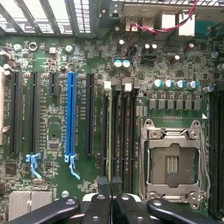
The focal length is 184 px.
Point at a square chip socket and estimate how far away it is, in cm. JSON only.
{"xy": [173, 159], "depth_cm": 21.1}
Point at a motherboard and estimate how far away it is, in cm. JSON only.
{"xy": [174, 61], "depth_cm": 20.9}
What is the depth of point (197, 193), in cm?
20.9
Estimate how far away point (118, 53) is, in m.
0.214
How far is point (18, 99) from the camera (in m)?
0.203
